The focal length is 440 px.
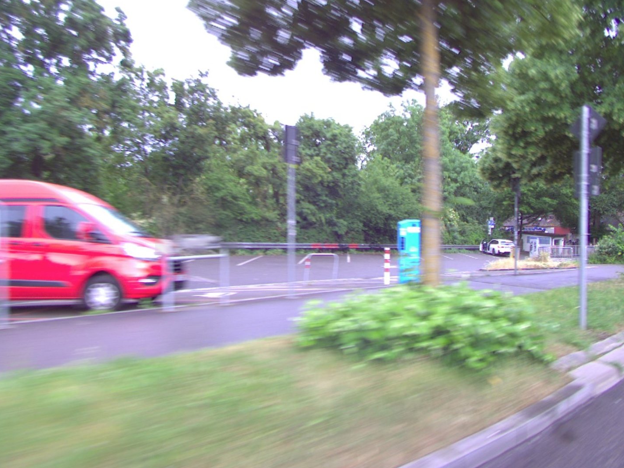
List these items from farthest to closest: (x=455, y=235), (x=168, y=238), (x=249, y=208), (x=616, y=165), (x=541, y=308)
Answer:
1. (x=455, y=235)
2. (x=249, y=208)
3. (x=616, y=165)
4. (x=541, y=308)
5. (x=168, y=238)

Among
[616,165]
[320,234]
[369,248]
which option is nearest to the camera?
[616,165]

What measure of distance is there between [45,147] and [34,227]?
1031 cm

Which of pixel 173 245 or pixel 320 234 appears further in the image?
pixel 320 234

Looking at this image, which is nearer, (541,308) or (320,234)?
(541,308)

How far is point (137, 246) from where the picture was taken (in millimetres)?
7448

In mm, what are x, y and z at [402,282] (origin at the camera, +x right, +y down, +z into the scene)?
(1147, 593, 5512)

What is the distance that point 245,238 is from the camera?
83.7ft

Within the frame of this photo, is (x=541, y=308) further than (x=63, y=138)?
No

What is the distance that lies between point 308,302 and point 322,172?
65.4 ft

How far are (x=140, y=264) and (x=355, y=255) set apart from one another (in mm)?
21192

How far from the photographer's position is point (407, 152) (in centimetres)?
4866

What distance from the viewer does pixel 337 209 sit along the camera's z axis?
3305 cm

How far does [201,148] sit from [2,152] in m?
9.77

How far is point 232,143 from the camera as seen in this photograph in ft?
88.1

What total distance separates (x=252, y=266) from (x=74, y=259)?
1182 centimetres

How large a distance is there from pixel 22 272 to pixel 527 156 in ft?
39.6

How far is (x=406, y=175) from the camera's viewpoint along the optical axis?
35540 millimetres

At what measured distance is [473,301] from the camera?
8113mm

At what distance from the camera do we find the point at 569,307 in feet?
25.7

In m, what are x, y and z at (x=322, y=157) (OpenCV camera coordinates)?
(0.79, -5.72, 34.07)

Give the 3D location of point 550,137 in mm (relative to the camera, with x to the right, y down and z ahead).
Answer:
(7138, -2775, 13091)

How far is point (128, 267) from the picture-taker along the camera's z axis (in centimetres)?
733
